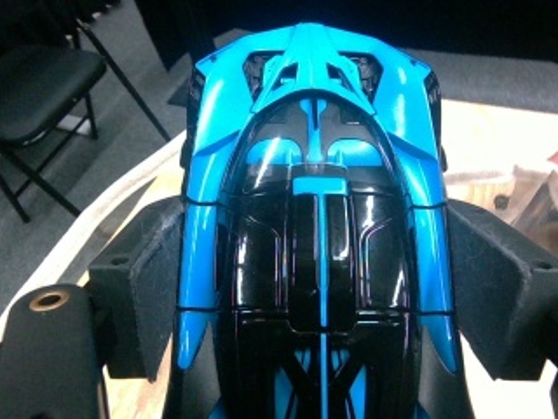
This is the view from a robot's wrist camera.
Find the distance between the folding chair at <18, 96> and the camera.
Around 1000 millimetres.
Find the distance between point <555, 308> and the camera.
Around 70 millimetres.
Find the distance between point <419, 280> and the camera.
Around 80 millimetres.
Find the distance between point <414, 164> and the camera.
Around 84 millimetres.
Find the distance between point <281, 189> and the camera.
Around 81 millimetres.
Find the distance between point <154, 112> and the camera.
Around 1563 millimetres.
